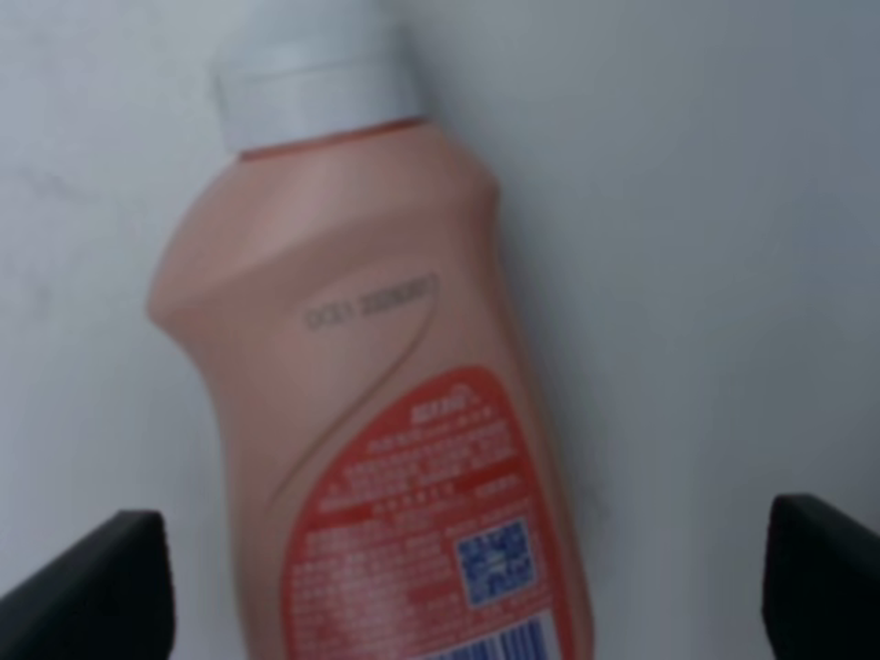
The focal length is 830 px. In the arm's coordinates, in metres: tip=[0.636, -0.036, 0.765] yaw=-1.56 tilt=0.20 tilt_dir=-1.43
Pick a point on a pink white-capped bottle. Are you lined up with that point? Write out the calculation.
Pink white-capped bottle: pixel (373, 414)
Going straight down, the gripper lands at: (469, 548)
Error right in the image ≈ -0.013 m
Error up in the image ≈ 0.021 m
Image right, in the arm's axes = (cos(yaw), sin(yaw)) = (cos(-1.56), sin(-1.56)) = (0.011, -1.000)
Image up, in the arm's axes = (-sin(yaw), cos(yaw)) = (1.000, 0.011)
Move = error right × image right + error up × image up = -0.013 × (0.011, -1.000) + 0.021 × (1.000, 0.011) = (0.021, 0.013) m
Target = tip + move = (0.636, -0.036) + (0.021, 0.013) = (0.657, -0.023) m
Distance to move = √(0.021² + 0.013²) = 0.025 m
Lined up (within 0.02 m)? 0.025 ≥ 0.02, so no
